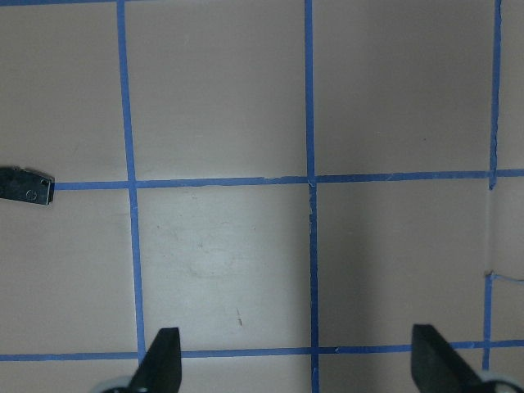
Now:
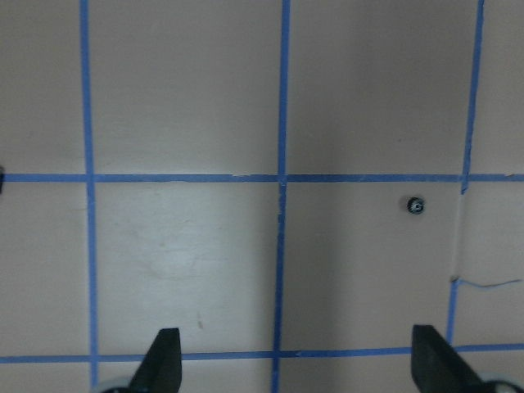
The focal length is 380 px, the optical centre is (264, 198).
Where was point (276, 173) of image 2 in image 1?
[305, 174]
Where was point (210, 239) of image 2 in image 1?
[245, 239]
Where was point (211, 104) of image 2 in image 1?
[243, 112]
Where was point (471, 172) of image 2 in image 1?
[498, 168]
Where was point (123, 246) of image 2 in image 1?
[164, 248]
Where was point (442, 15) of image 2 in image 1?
[461, 17]
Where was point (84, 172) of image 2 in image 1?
[127, 179]
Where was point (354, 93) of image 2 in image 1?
[379, 95]
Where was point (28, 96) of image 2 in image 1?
[77, 111]
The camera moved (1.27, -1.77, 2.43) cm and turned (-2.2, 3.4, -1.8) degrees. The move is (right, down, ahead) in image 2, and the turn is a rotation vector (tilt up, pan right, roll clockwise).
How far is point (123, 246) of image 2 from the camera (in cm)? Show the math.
Match in image 1: (164, 248)
Lens distortion: small
With the camera's turn undone = (164, 248) rotated by (2.2, -3.4, 1.8) degrees = (139, 230)
Parallax in x = 139 - 123 = 16 px
Pixels from centre = 139 - 264 = -125 px
Depth = (focal length * move right - pixels from centre * move ahead) / parallax = (380 * 1.27 - (-125) * 2.43) / 16 = (482.6 - (-303.75)) / 16 = 786.35 / 16 = 49.1 cm
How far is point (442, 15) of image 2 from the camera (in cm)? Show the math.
Match in image 1: (461, 17)
Lens distortion: small
With the camera's turn undone = (461, 17) rotated by (2.2, -3.4, 1.8) degrees = (442, 10)
Parallax in y = 10 - 15 = -5 px, too small to triangulate
Estimated depth ≈ 47.4 cm
